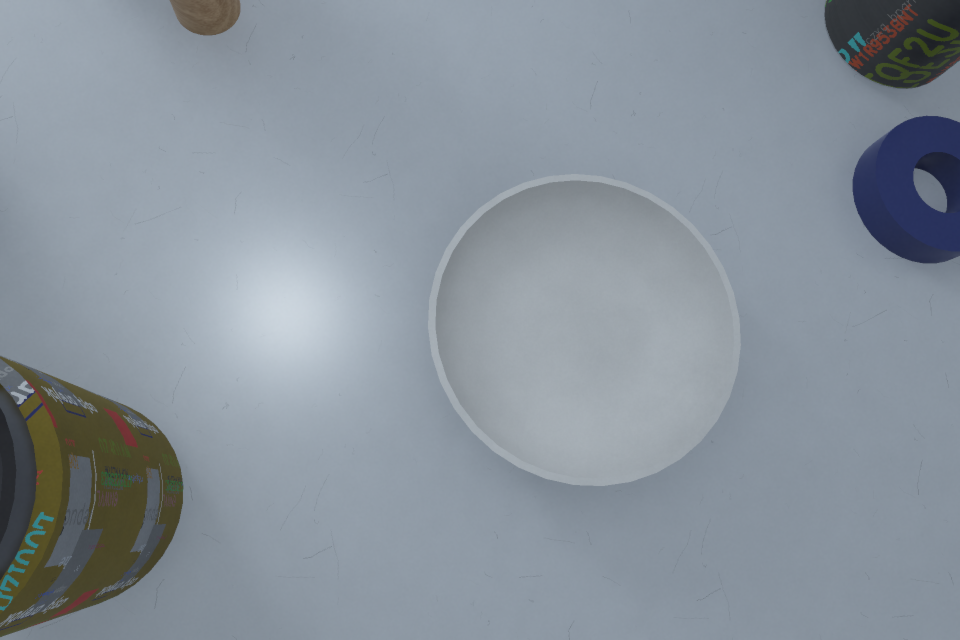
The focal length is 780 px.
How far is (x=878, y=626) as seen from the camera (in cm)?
34.1

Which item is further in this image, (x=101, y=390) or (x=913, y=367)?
(x=913, y=367)

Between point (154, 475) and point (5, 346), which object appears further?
point (5, 346)

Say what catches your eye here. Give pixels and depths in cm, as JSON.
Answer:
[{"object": "bowl", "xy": [584, 330], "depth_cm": 35.1}]

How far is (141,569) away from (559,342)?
0.628 feet

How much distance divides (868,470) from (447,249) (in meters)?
0.219

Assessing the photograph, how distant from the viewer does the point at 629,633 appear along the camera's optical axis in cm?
32.7

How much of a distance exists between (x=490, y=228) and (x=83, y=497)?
193mm

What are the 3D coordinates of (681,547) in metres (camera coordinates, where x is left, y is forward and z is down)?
(-0.088, 0.338, 0.099)

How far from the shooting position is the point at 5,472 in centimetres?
17.5

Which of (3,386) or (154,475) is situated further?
(154,475)

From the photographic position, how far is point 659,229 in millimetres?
349

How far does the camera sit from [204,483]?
32.0 centimetres

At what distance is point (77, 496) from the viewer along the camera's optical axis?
0.667 feet

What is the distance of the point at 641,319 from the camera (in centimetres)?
35.6

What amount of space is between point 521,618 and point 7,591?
199mm

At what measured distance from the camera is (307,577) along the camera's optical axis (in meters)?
0.316

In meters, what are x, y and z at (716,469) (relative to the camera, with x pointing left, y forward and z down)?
(-0.106, 0.348, 0.067)
